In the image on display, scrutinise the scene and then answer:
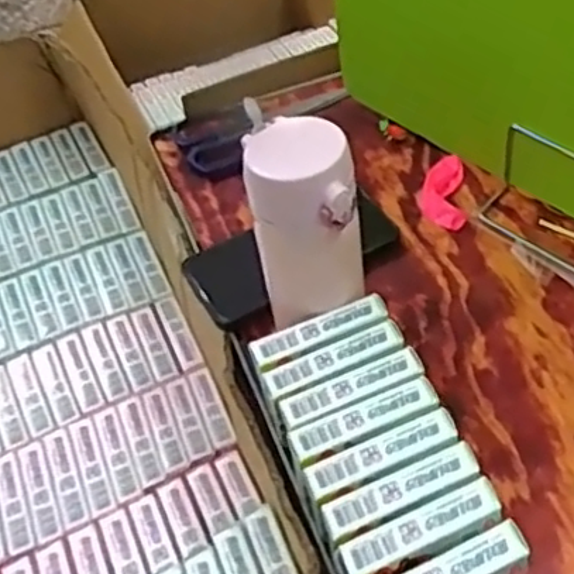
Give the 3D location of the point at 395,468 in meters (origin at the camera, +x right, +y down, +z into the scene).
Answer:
(0.066, 0.107, 0.498)

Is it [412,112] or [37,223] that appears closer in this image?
[412,112]

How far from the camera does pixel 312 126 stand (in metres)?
0.515

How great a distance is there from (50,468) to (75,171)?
0.360m

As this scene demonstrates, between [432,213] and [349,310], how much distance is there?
17.2 cm

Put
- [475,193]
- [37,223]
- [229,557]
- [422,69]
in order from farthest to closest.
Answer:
1. [37,223]
2. [422,69]
3. [475,193]
4. [229,557]

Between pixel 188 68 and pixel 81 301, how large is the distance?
560mm

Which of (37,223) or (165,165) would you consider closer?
(165,165)

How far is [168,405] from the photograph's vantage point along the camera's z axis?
78.3 centimetres

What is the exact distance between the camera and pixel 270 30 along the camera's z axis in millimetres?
1378

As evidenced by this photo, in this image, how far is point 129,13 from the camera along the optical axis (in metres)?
1.225

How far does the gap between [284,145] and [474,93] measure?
356 mm

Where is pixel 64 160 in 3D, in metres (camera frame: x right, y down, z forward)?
(-0.247, -0.148, 0.988)

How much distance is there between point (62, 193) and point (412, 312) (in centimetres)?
48.3

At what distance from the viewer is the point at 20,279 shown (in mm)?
897

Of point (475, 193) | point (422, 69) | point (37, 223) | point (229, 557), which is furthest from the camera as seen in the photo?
point (37, 223)

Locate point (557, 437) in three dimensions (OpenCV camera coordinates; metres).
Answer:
(0.188, 0.105, 0.560)

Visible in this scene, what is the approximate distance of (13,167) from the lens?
38.90 inches

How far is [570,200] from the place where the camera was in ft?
2.193

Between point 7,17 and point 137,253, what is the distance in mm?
1495

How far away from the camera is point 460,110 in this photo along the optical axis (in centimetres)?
80.8

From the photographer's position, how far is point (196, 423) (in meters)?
0.759

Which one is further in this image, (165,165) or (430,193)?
(165,165)
